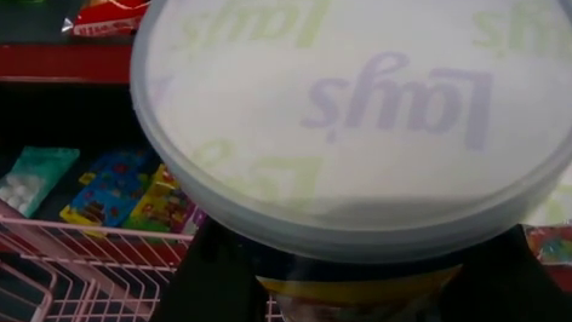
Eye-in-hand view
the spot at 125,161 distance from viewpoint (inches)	33.8
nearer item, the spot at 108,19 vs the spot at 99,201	spot at 108,19
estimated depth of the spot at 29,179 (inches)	33.1
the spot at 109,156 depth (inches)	34.4
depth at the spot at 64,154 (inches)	35.6
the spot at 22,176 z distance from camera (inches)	33.6
